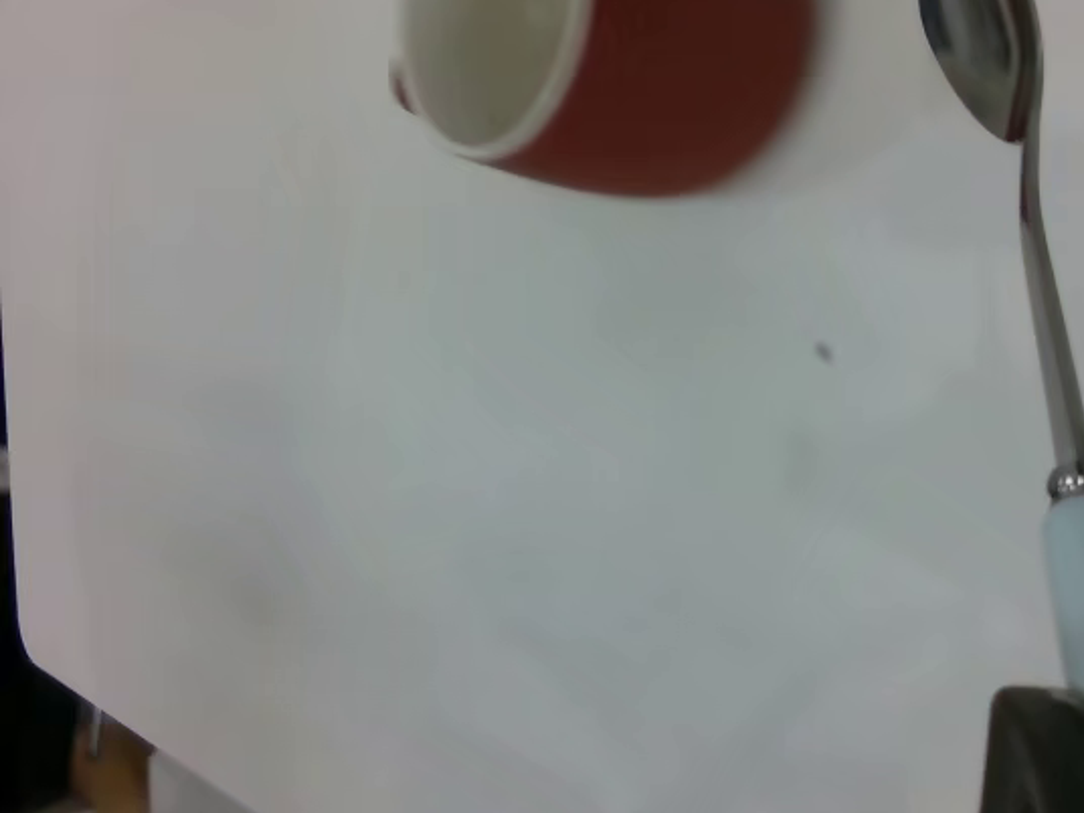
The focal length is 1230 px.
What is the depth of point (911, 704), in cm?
34.0
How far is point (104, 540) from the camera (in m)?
0.739
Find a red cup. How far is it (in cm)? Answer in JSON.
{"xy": [609, 69], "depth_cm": 29.0}
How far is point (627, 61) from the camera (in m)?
0.291
